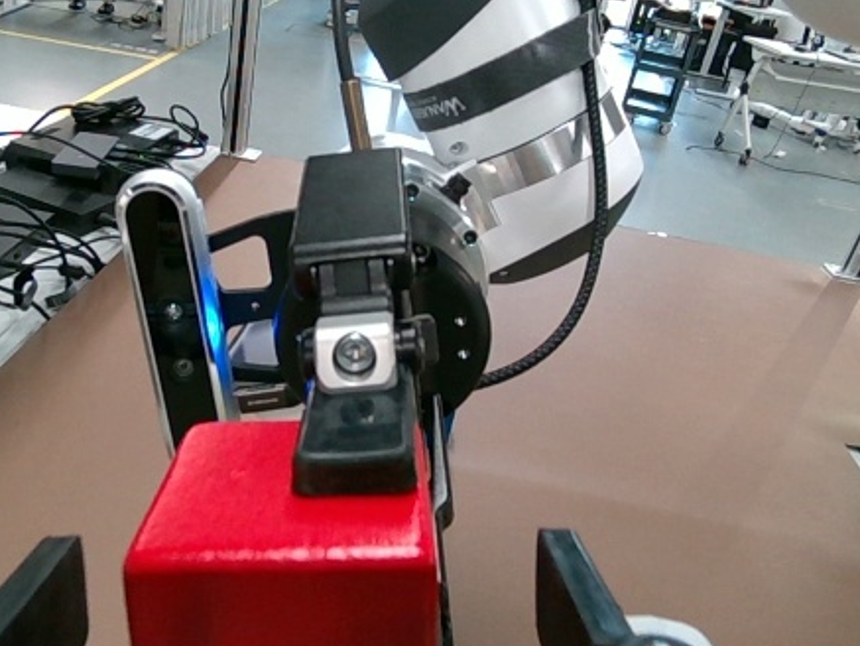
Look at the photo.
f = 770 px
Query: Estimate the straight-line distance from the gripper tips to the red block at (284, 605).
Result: 35 millimetres
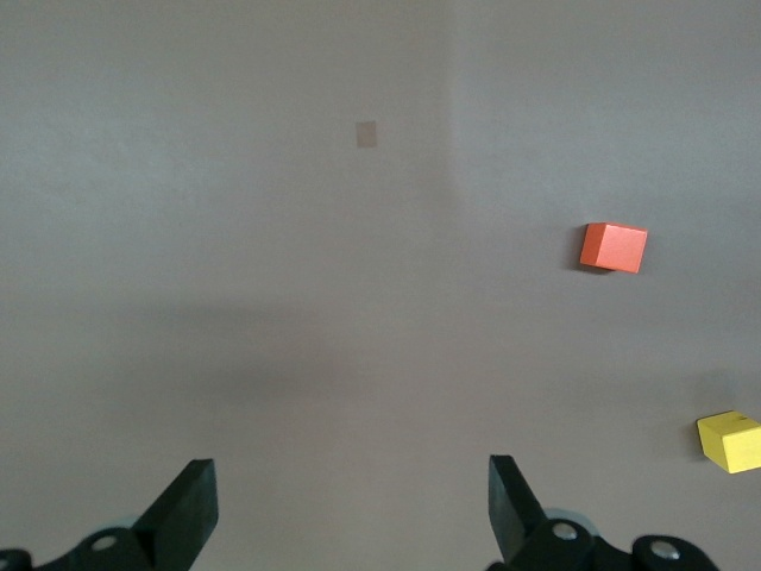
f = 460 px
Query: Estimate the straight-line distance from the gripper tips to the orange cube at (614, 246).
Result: 443 millimetres
